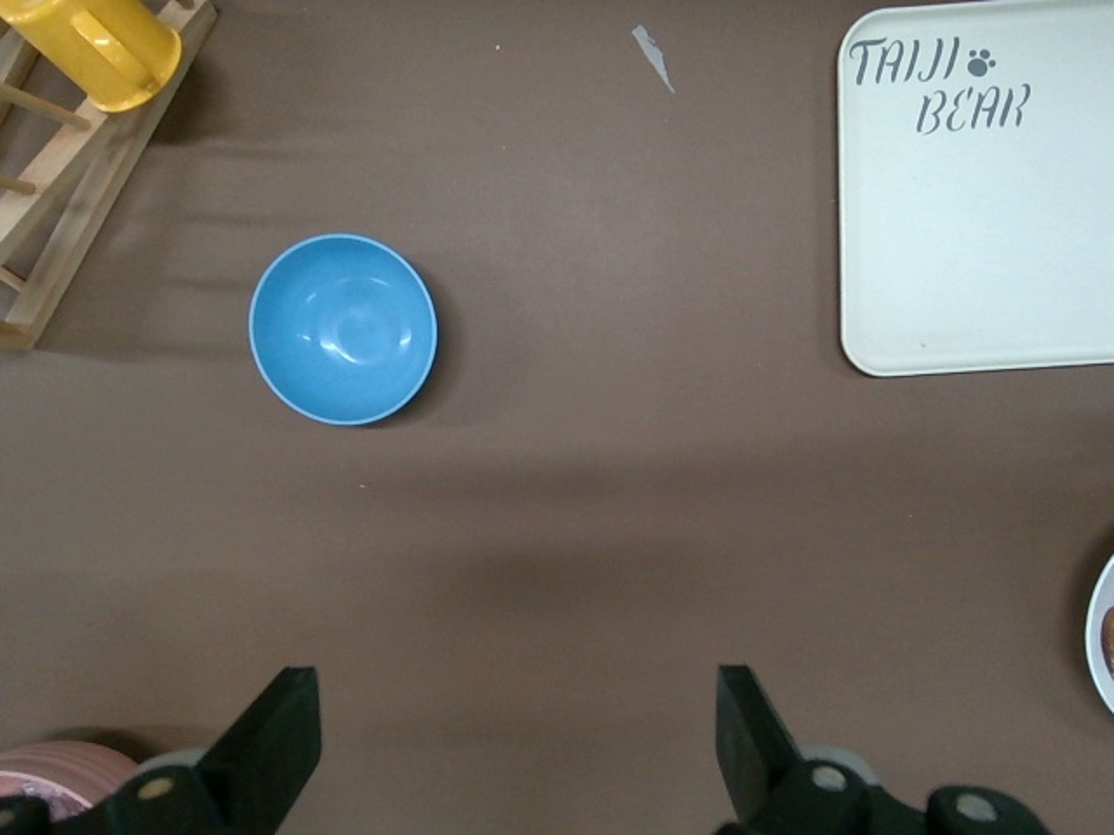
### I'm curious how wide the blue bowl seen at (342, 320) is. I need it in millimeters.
132 mm

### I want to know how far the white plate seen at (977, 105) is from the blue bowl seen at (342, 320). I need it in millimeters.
500 mm

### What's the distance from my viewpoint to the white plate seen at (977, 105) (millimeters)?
494 mm

